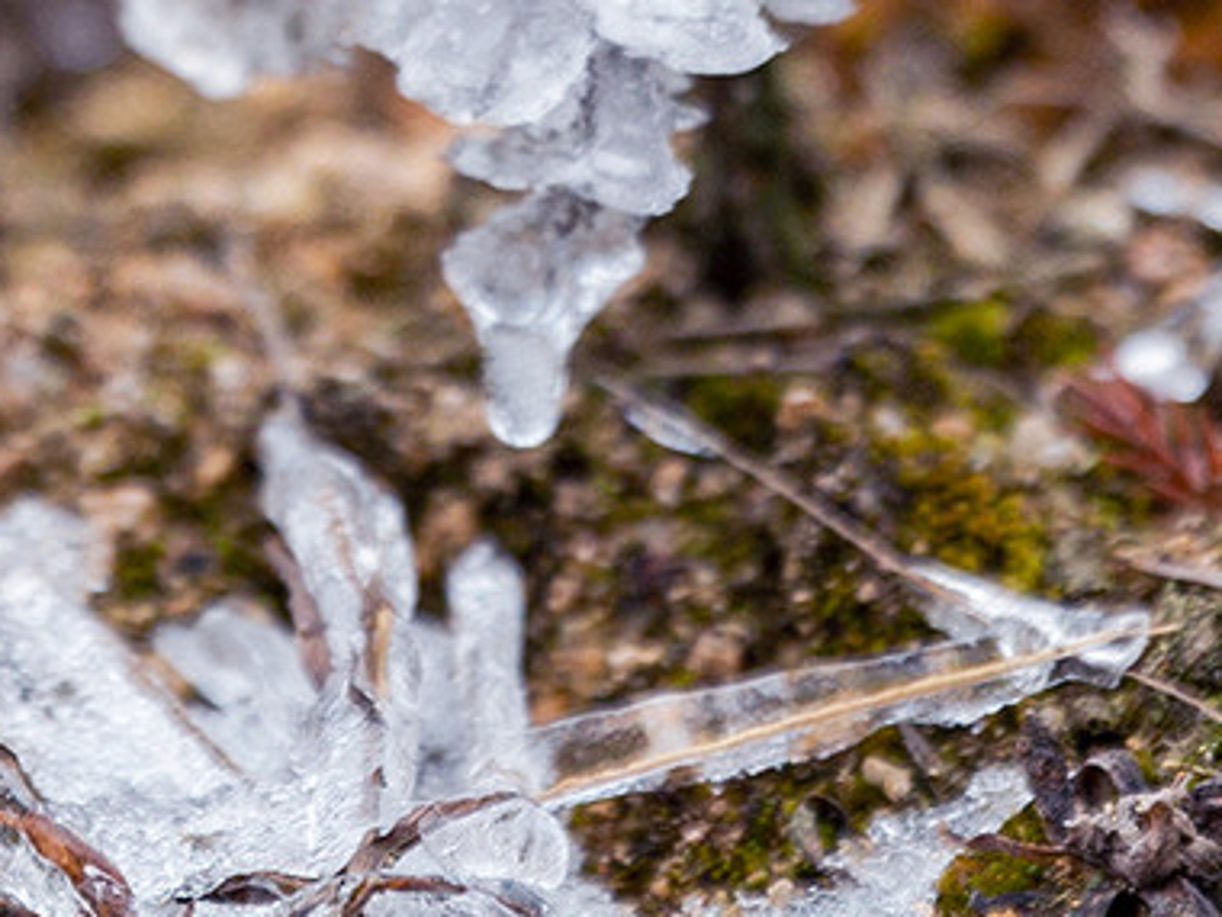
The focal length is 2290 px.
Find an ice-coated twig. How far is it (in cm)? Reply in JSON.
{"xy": [799, 715], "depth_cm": 16.6}
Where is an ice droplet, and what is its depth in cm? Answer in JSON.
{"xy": [538, 297], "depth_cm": 17.5}
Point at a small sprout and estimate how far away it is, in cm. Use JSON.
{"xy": [1139, 867], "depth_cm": 15.1}
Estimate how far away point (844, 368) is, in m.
0.201
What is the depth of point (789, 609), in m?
0.180
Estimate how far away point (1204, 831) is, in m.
0.153
